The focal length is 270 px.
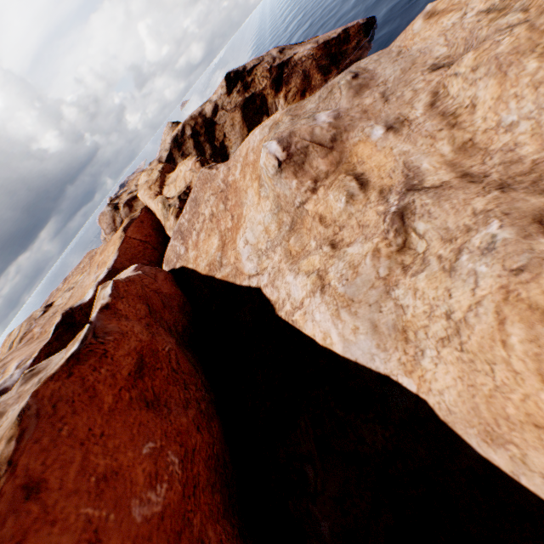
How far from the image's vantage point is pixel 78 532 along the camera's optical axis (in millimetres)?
5453

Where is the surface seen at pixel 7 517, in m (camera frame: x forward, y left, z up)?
(5.11, 4.97, -4.60)

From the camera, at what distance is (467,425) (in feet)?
23.4

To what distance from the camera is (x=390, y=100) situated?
1251 centimetres

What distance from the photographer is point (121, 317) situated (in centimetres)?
1260

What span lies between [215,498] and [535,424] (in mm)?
9500

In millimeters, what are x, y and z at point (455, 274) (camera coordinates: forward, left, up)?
(7836, -5277, -86)

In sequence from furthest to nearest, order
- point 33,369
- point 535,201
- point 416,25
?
point 33,369 → point 416,25 → point 535,201

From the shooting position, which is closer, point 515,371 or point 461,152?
point 515,371

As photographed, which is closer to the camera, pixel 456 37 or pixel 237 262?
pixel 456 37

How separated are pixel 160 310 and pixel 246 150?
12.0 meters

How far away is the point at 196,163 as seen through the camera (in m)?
32.3

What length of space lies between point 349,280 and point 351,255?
123 cm

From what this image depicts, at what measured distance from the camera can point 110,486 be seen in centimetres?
645

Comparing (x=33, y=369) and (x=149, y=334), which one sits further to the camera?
(x=33, y=369)

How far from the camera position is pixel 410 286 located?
29.7ft

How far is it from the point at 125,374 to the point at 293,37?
9060cm

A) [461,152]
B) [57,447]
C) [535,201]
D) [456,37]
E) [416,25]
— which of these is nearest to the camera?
[57,447]

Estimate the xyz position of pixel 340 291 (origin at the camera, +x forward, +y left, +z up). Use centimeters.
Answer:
(1082, -272, -79)

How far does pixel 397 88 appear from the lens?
41.3 feet

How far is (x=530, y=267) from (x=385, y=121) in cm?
884

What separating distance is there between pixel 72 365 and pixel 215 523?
6.75m

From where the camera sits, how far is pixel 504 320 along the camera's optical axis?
6.55 metres
